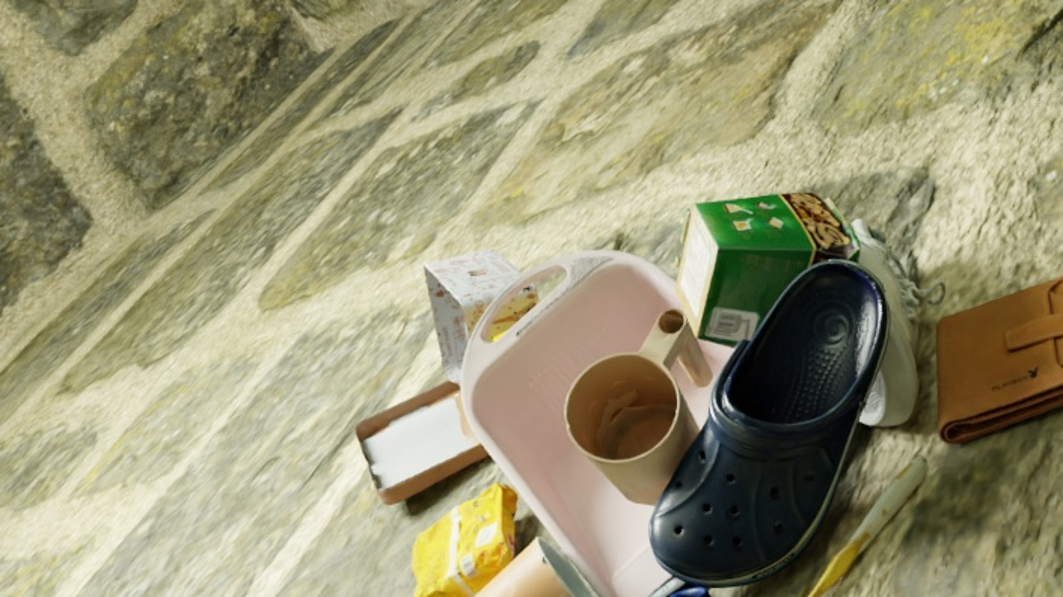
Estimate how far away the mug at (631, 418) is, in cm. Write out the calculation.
Edges: (583, 455), (700, 343)
Real size across the view ≈ 11.8 cm
Size in the image = √((700 − 583)² + (455 − 343)²) = 162 px
Focal length ≈ 1380 px
Depth = focal length × real size ÷ size in the image = 1380 × 11.8 ÷ 162 = 100.5 cm
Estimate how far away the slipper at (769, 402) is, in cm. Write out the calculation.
Edges: (856, 263), (700, 585)
Real size across the view ≈ 24.5 cm
Size in the image = √((856 − 700)² + (585 − 263)²) = 358 px
Depth = focal length × real size ÷ size in the image = 1380 × 24.5 ÷ 358 = 94.4 cm
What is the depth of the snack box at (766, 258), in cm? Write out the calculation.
Edges: (680, 251), (857, 251)
Real size across the view ≈ 13.4 cm
Size in the image = 857 − 680 = 177 px
Depth = focal length × real size ÷ size in the image = 1380 × 13.4 ÷ 177 = 104.5 cm
